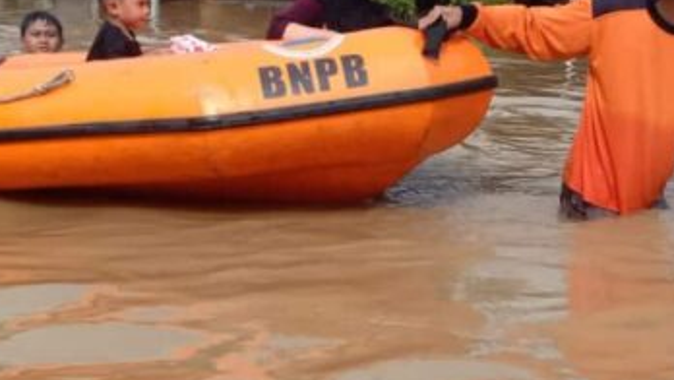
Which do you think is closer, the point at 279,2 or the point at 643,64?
the point at 643,64

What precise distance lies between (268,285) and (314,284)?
0.13 meters

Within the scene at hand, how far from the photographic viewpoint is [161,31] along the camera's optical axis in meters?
13.4

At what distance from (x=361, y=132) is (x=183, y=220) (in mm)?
684

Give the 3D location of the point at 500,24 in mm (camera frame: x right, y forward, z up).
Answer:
(514, 4184, 520)

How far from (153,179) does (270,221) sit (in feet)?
1.39

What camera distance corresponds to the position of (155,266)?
3.84 meters

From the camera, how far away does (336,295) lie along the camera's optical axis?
352 cm

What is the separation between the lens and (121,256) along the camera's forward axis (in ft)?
13.0

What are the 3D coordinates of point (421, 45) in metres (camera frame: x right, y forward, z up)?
(0.27, 4.34, 0.47)

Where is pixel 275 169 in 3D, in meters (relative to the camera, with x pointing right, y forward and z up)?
(-0.20, 4.44, 0.07)

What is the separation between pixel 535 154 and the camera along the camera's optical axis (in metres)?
6.20

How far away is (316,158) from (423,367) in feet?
5.19

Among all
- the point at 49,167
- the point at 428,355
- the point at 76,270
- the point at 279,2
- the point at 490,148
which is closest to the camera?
the point at 428,355

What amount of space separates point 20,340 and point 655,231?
7.02 ft

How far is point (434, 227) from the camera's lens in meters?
4.46

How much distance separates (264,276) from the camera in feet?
12.3

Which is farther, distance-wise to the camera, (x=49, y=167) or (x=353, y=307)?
(x=49, y=167)

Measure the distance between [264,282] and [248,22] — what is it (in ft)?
37.2

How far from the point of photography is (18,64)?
533cm

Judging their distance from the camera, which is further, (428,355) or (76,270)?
(76,270)

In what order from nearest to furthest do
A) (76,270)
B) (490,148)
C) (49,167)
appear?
1. (76,270)
2. (49,167)
3. (490,148)

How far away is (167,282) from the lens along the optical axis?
3668 mm
